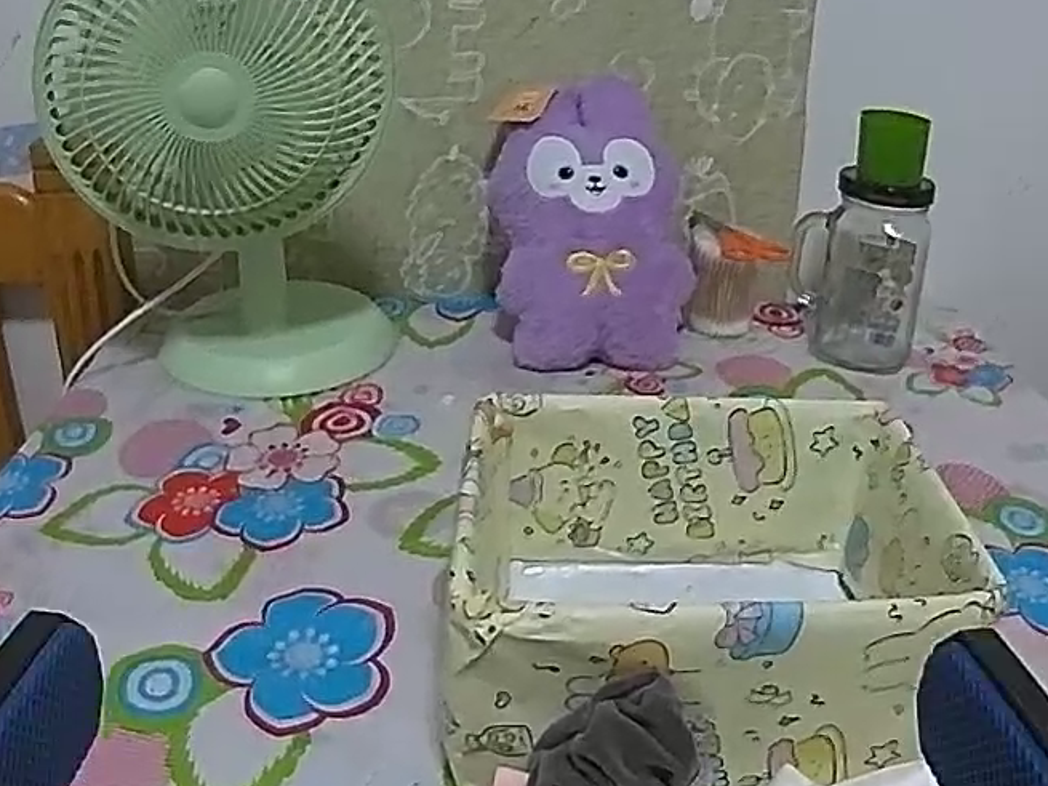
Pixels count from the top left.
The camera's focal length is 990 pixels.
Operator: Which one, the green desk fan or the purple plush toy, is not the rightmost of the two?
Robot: the green desk fan
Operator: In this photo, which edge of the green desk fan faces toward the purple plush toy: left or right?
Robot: right
